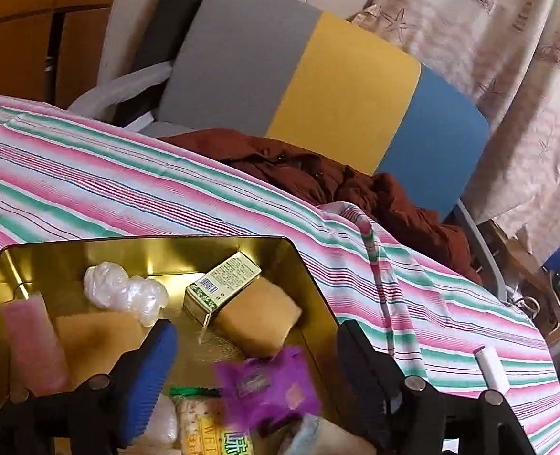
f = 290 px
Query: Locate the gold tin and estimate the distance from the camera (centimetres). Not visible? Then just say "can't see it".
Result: (24, 259), 17.1 cm
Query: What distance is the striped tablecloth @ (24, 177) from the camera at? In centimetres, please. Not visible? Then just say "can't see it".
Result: 26.7 cm
